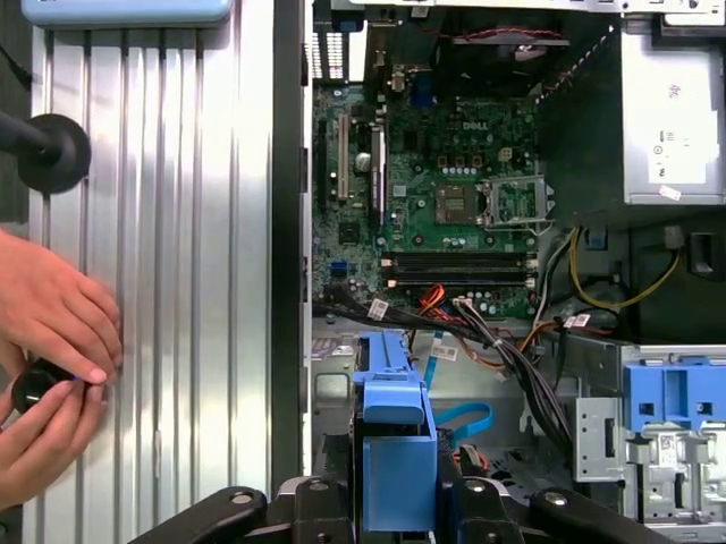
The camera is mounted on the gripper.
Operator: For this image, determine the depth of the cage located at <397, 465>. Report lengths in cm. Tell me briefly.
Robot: Looks like 12.9 centimeters.
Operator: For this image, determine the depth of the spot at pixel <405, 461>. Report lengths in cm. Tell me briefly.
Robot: Looks like 13.0 centimeters.
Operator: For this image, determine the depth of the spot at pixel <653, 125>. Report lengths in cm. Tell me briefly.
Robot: Looks like 33.8 centimeters.
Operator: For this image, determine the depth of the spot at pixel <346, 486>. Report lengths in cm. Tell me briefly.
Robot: Looks like 12.2 centimeters.
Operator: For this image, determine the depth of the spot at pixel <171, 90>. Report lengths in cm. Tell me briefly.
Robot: Looks like 48.3 centimeters.
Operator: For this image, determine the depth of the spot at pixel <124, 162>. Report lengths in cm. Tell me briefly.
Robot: Looks like 47.8 centimeters.
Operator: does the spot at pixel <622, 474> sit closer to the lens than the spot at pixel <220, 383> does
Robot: Yes
